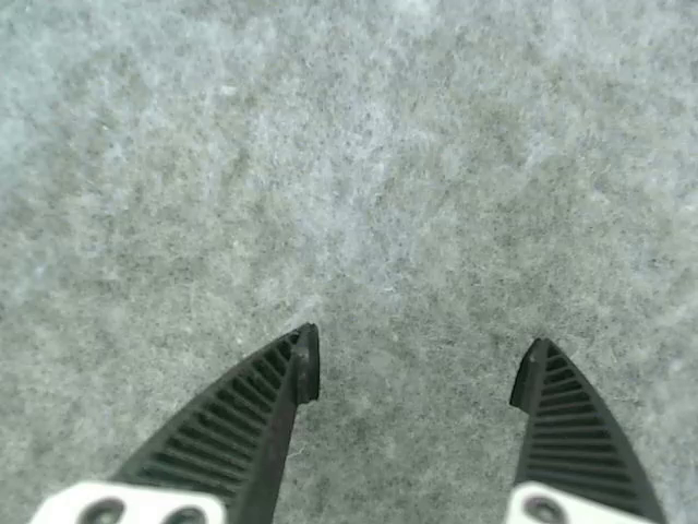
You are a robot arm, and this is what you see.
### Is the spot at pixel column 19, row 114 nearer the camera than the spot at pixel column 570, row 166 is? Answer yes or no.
Yes.

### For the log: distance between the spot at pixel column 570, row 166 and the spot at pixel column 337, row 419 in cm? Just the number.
10.2

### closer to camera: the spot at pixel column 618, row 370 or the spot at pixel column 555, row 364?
spot at pixel column 555, row 364

